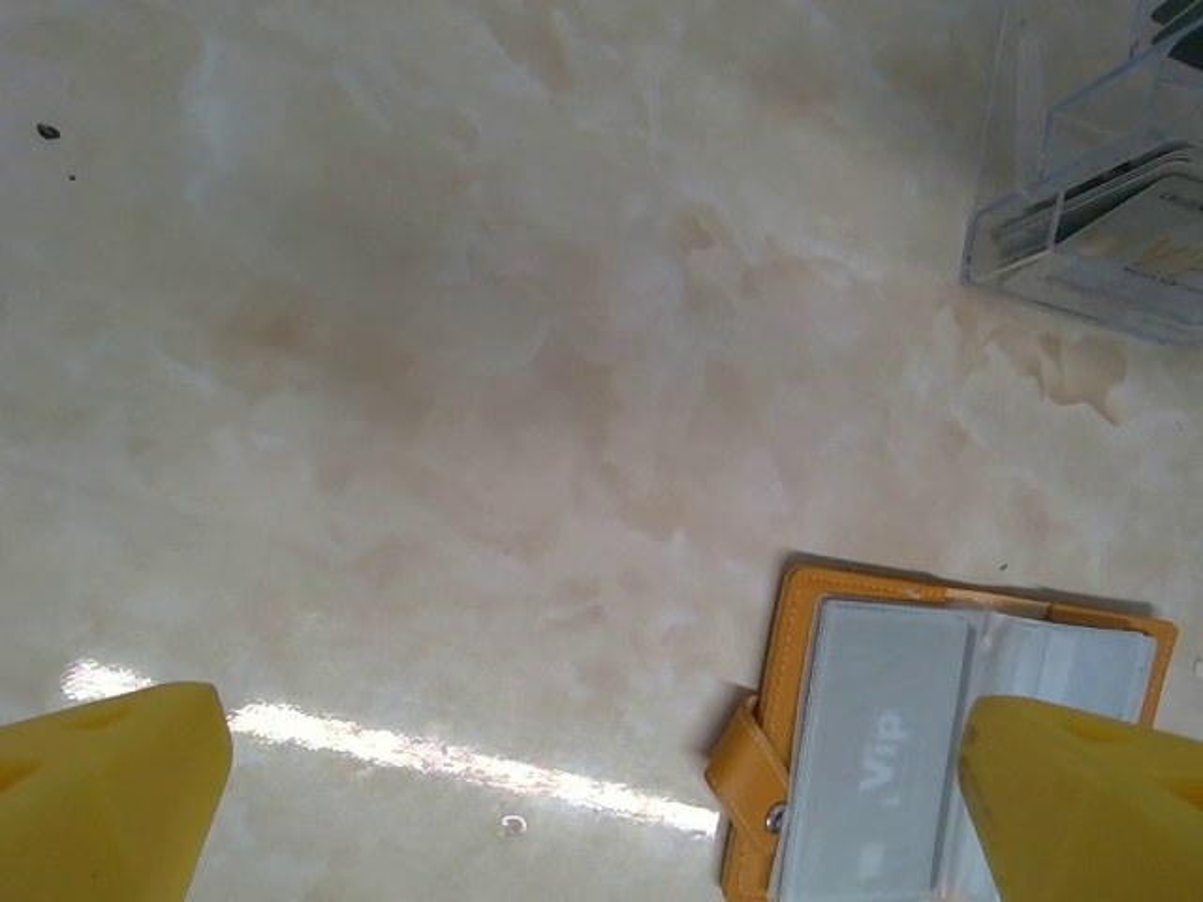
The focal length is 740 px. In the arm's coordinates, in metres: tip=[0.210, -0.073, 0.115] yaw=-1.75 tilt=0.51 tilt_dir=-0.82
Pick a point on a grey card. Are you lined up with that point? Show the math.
Grey card: at (874, 743)
Going straight down, the gripper lands at: (465, 567)
Gap right in the picture ~ 0.121 m
Gap up in the picture ~ -0.058 m
Picture right, in the arm's axes = (cos(yaw), sin(yaw)) = (cos(-1.75), sin(-1.75)) = (-0.178, -0.984)
Picture up, in the arm's axes = (-sin(yaw), cos(yaw)) = (0.984, -0.178)
Move = gap right * picture right + gap up * picture up = 0.121 * (-0.178, -0.984) + (-0.058) * (0.984, -0.178) = (-0.079, -0.109) m
New position = tip + move = (0.210, -0.073) + (-0.079, -0.109) = (0.131, -0.182) m
Distance to move = sqrt((-0.079)**2 + (-0.109)**2) = 0.135 m
Lined up (within 0.02 m)? 0.135 >= 0.02, so no
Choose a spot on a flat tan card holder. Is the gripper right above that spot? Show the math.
Flat tan card holder: at (940, 754)
Going straight down, the gripper lands at: (465, 567)
Gap right in the picture ~ 0.147 m
Gap up in the picture ~ -0.065 m
Picture right, in the arm's axes = (cos(yaw), sin(yaw)) = (cos(-1.75), sin(-1.75)) = (-0.178, -0.984)
Picture up, in the arm's axes = (-sin(yaw), cos(yaw)) = (0.984, -0.178)
Move = gap right * picture right + gap up * picture up = 0.147 * (-0.178, -0.984) + (-0.065) * (0.984, -0.178) = (-0.090, -0.133) m
New position = tip + move = (0.210, -0.073) + (-0.090, -0.133) = (0.120, -0.206) m
Distance to move = sqrt((-0.090)**2 + (-0.133)**2) = 0.161 m
Lined up (within 0.02 m)? 0.161 >= 0.02, so no
